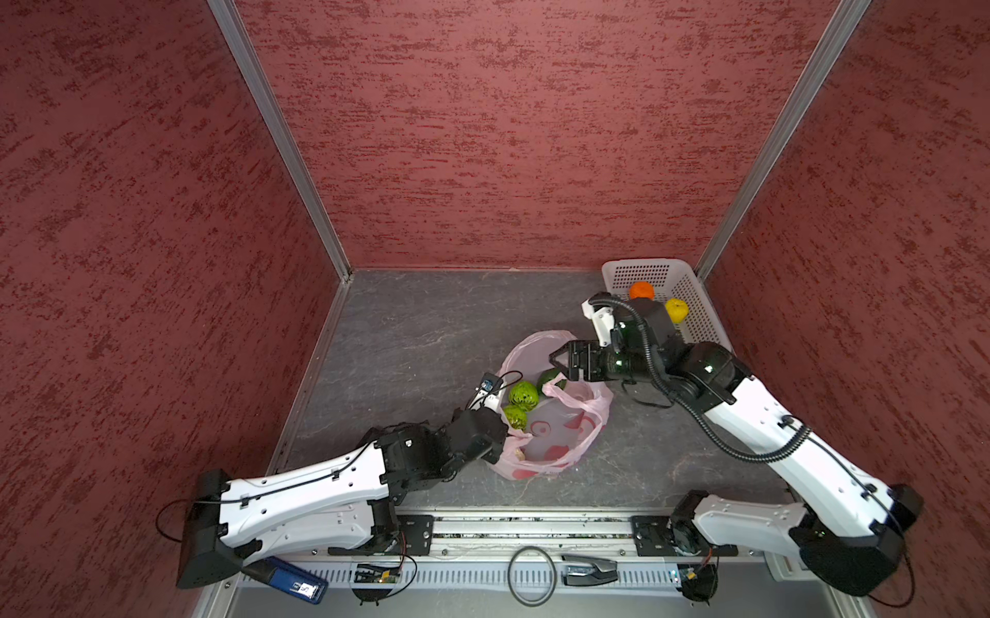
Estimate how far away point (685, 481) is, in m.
0.830
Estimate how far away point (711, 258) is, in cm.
121.2
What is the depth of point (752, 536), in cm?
54.9
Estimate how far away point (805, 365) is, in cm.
84.7
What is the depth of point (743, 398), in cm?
45.1
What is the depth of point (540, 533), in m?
0.769
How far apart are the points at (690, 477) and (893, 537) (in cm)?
48.4
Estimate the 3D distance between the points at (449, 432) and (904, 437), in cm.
76.8
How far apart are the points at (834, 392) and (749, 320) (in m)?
0.302
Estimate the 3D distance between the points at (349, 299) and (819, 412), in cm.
124.1
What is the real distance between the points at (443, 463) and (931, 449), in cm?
77.0
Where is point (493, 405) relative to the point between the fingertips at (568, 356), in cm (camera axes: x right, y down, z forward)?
-13.8, 7.7, -5.5
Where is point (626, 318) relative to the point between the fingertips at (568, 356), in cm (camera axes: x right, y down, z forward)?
4.8, -7.7, -18.9
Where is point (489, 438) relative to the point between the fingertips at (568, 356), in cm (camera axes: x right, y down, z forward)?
-14.0, 9.1, -17.6
